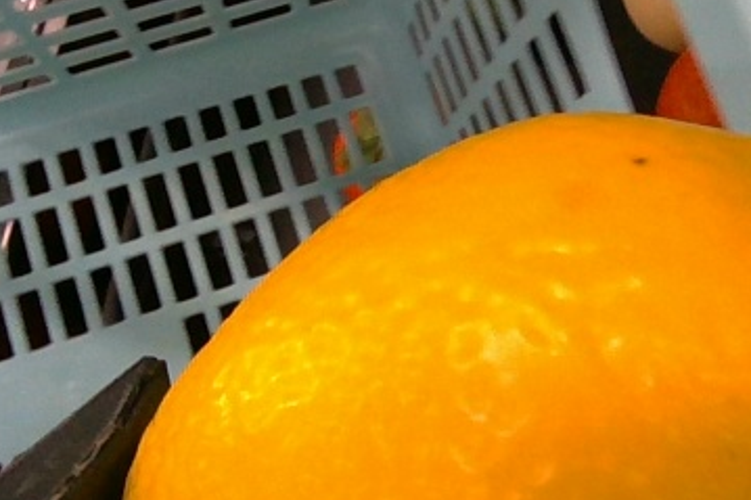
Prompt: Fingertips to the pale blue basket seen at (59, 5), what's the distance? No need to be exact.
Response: 206 millimeters

